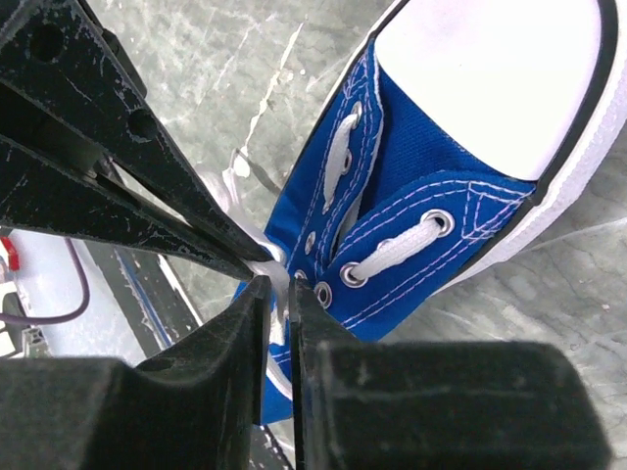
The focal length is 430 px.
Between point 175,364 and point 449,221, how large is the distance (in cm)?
8.7

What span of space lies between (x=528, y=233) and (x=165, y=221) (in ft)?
0.360

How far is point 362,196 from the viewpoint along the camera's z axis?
149mm

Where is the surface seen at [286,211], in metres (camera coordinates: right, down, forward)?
(-0.012, -0.011, 0.190)

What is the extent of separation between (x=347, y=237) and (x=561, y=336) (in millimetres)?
84

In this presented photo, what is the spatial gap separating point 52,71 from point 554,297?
16.3cm

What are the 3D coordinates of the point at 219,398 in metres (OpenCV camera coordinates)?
(-0.014, 0.025, 0.065)

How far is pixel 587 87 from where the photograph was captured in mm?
103

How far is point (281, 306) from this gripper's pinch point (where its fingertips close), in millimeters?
12

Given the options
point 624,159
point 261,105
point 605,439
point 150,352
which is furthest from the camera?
point 150,352

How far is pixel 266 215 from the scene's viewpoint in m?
0.248

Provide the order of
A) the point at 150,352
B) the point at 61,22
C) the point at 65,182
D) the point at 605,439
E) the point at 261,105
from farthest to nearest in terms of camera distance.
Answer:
the point at 150,352, the point at 261,105, the point at 65,182, the point at 61,22, the point at 605,439

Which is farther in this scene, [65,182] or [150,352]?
[150,352]

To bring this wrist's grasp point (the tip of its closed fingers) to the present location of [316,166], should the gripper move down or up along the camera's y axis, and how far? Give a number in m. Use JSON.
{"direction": "up", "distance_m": 0.046}

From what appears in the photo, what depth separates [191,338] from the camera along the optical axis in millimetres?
89

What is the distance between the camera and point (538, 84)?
0.348ft

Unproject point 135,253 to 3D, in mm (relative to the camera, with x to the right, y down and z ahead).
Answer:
(-165, 17, 386)

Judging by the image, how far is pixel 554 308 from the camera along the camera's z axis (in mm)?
152

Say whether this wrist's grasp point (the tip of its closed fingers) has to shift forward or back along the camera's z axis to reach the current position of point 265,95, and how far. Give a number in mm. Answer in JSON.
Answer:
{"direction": "forward", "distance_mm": 80}

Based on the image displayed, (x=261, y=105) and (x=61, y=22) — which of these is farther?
(x=261, y=105)

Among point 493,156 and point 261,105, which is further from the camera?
point 261,105

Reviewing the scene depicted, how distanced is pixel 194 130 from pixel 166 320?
7.01 inches

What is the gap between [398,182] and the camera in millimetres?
136

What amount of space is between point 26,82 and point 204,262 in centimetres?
7.8

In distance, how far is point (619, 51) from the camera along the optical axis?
99mm

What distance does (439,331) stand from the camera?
7.31 inches

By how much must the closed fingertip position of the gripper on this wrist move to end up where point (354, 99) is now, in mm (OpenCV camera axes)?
(26, -66, 1)
